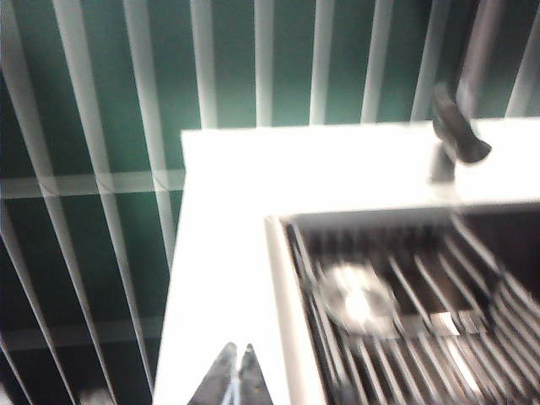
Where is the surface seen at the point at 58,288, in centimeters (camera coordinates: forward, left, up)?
(62.6, 35.5, -13.8)

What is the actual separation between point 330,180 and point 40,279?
1.584 feet

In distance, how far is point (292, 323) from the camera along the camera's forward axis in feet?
0.987

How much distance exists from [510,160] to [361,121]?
0.811 feet

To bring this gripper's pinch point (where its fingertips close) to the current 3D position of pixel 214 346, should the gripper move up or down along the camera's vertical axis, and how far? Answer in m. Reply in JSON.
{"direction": "down", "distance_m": 0.068}

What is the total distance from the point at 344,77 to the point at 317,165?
0.423 ft

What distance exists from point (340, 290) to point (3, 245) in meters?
0.506

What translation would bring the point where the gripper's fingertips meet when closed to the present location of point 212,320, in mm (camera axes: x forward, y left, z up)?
(210, 42, -55)

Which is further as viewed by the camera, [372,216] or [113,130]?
[113,130]

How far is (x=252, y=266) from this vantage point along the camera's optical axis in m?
0.364

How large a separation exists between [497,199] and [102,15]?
1.759 feet

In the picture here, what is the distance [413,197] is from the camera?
18.89 inches

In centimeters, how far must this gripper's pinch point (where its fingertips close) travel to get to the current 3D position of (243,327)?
21.3

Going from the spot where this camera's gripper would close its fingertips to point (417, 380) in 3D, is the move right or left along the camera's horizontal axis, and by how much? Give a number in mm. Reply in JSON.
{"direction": "right", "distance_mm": 133}

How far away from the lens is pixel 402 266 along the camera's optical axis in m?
0.481

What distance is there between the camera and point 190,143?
545mm

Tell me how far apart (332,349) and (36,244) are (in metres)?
0.502

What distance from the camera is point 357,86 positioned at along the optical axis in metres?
0.538

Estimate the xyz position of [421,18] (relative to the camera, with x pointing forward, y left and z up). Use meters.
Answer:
(0.506, -0.189, 0.243)

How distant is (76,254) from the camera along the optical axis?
0.600m

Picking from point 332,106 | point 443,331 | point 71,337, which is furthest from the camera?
point 71,337

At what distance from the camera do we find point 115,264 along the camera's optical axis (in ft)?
2.027

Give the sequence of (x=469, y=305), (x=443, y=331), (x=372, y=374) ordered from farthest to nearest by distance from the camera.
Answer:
(x=469, y=305)
(x=443, y=331)
(x=372, y=374)

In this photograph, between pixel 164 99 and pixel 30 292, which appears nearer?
pixel 164 99

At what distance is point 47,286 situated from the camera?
62.2cm

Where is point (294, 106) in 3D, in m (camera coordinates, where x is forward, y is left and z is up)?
(0.541, -0.024, 0.137)
